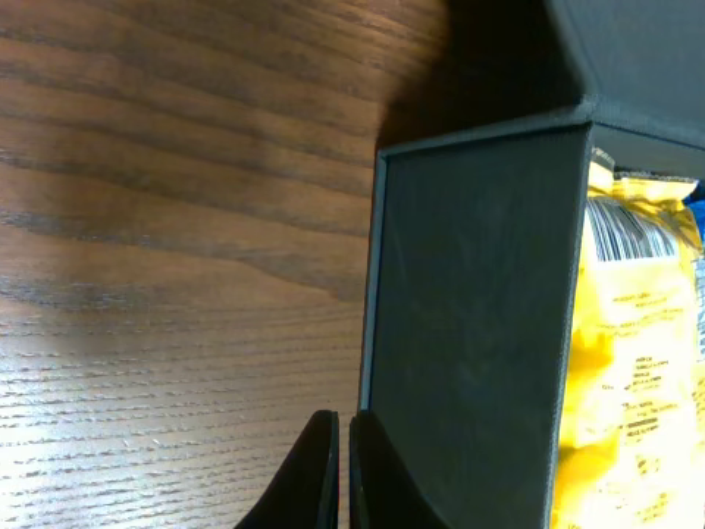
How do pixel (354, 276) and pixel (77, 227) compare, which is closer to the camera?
Pixel (77, 227).
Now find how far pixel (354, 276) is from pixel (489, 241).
5.6 cm.
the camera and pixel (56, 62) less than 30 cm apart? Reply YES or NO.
YES.
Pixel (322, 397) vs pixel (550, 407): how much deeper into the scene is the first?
5.5 cm.
